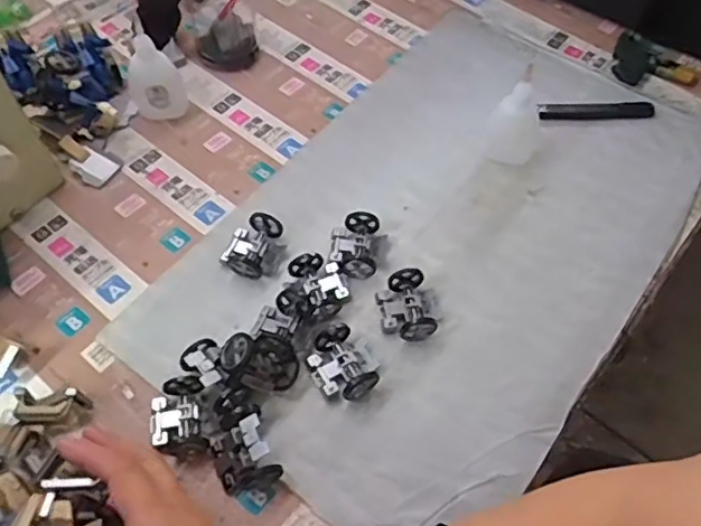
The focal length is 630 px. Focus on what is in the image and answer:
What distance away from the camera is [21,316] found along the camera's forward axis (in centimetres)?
48.2

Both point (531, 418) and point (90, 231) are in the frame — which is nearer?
point (531, 418)

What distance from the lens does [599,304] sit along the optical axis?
1.559ft

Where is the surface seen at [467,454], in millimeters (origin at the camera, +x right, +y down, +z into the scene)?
(77, 127, 416)

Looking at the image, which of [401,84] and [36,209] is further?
[401,84]

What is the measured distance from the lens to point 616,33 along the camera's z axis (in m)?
0.62

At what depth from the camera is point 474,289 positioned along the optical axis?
0.49 m

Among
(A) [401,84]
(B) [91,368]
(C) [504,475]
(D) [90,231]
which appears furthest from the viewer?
(A) [401,84]

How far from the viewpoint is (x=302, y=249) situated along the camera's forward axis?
1.663 ft

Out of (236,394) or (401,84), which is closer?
(236,394)

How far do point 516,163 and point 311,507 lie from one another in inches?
13.06

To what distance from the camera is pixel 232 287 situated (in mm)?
489

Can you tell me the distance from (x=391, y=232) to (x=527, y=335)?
137 millimetres

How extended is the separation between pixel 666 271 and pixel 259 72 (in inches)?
16.35

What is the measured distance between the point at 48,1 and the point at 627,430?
3.658ft

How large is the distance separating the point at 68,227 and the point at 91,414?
16.4cm

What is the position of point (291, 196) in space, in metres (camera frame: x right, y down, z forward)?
(-0.049, -0.057, 0.537)

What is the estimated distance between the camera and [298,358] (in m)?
0.45

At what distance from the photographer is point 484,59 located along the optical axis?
0.62m

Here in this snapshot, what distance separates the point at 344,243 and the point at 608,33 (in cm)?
37.0

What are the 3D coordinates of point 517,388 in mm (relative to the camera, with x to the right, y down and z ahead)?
(119, 89, 443)

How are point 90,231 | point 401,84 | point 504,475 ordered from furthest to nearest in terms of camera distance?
point 401,84, point 90,231, point 504,475

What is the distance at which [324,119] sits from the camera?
58.6 cm
